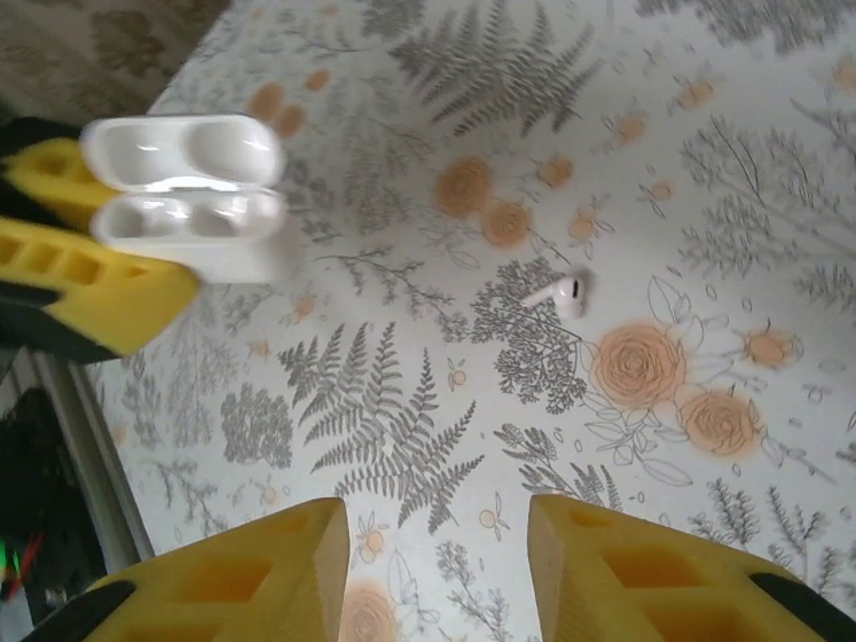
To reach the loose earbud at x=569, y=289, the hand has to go right.
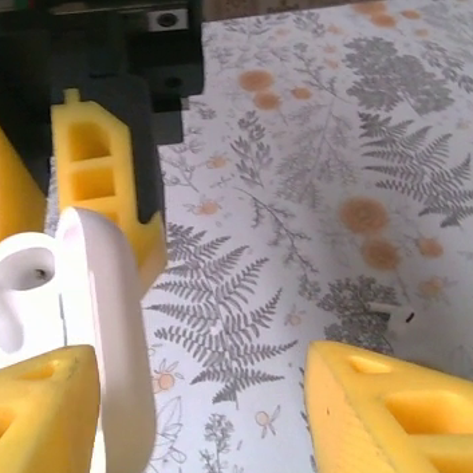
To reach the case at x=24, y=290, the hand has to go left.
